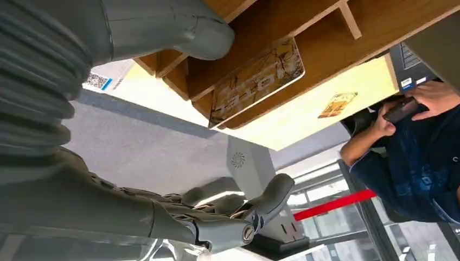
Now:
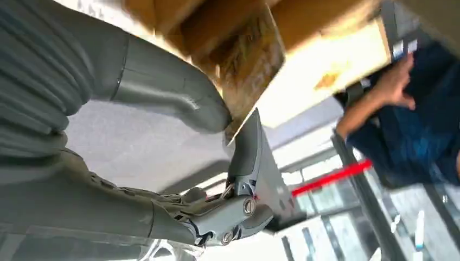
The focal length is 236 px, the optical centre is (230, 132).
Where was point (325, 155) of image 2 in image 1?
[331, 178]
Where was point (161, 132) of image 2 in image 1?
[167, 146]
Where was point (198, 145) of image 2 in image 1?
[202, 160]
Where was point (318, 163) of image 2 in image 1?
[324, 186]
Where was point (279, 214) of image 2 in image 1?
[281, 238]
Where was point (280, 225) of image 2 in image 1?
[282, 250]
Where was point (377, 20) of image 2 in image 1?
[384, 54]
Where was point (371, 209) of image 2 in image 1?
[379, 238]
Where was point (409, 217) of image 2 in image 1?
[419, 247]
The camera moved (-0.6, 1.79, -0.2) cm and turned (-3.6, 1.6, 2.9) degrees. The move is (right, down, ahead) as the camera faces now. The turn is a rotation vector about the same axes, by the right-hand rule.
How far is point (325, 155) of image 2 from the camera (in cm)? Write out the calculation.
Same point in image 1: (331, 178)
Lens distortion: small
With the camera's turn undone = (331, 178) rotated by (3.6, -1.6, -2.9) degrees = (324, 157)
Disparity in y = 157 - 155 = 2 px, too small to triangulate
Depth by eye ~ 291.7 cm
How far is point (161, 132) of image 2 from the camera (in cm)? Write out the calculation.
Same point in image 1: (167, 146)
Lens distortion: small
With the camera's turn undone = (167, 146) rotated by (3.6, -1.6, -2.9) degrees = (160, 135)
Disparity in y = 135 - 132 = 3 px, too small to triangulate
Depth by eye ~ 202.0 cm
